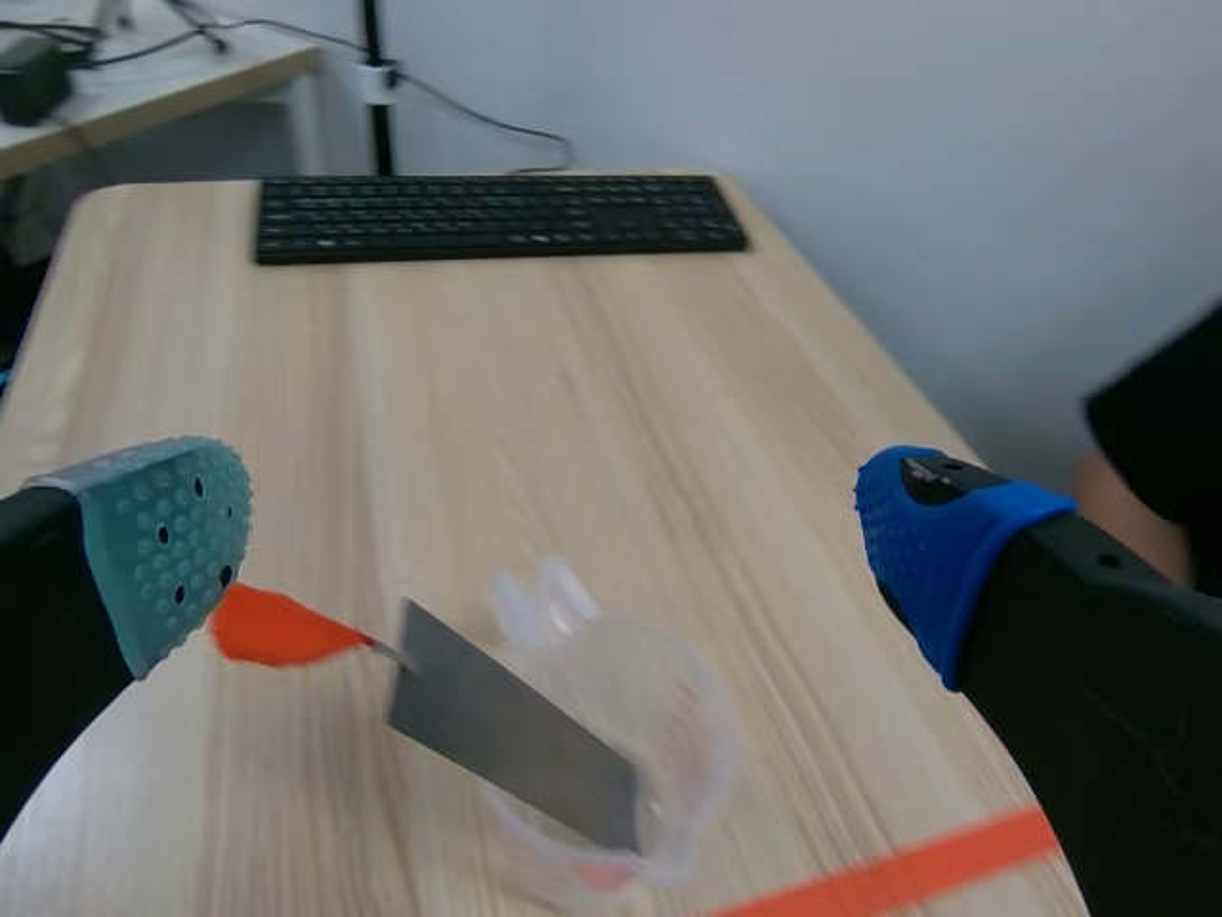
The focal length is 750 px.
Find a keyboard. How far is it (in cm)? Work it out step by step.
Position in the image: (499, 214)
Edges: (256, 220), (735, 217)
Apparent size = √((735 - 256)² + (220 - 217)²) = 479 px
True size ≈ 41.4 cm
Distance = focal length · true size / apparent size = 750 · 41.4 / 479 = 64.8 cm
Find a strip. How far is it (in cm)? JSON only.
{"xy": [506, 726], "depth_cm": 26.4}
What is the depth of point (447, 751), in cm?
23.0
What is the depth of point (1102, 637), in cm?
6.9
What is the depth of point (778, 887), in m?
0.307
